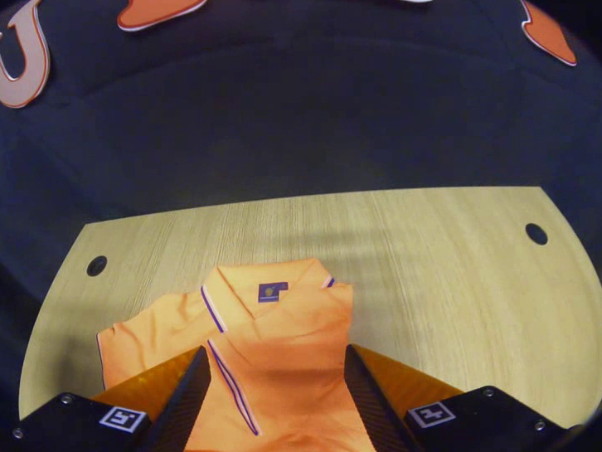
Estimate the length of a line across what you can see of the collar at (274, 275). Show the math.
Physical size ~ 17.4 cm
Opposite edges: (205, 306), (314, 258)
Apparent size = sqrt((314 - 205)**2 + (306 - 258)**2) = 119 px
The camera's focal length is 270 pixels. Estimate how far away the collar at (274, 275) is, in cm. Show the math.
Depth = focal length * physical size / apparent size = 270 * 17.4 / 119 = 39.5 cm
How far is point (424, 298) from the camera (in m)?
0.310
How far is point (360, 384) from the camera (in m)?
0.110
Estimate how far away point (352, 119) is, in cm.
33.2
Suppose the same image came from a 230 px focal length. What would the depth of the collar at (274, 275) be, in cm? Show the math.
Depth = focal length * physical size / apparent size = 230 * 17.4 / 119 = 33.6 cm
